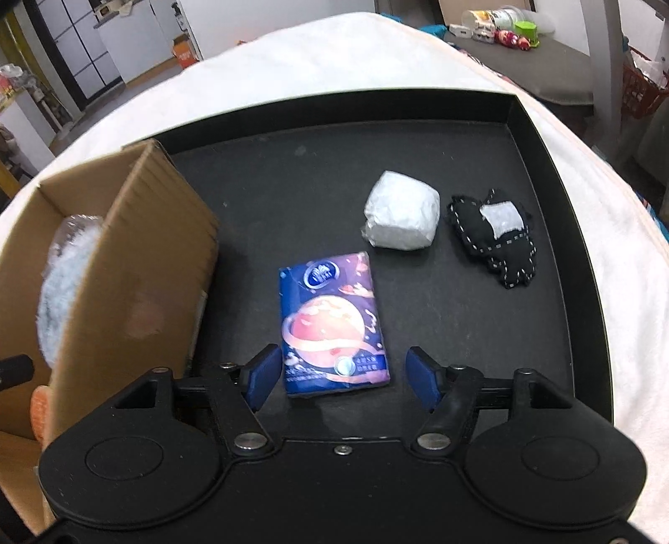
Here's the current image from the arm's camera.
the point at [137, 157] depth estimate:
12.8 cm
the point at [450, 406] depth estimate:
7.0 cm
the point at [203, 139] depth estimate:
25.8 cm
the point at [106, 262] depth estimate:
9.9 cm
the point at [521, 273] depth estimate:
16.0 cm
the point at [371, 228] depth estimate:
16.7 cm
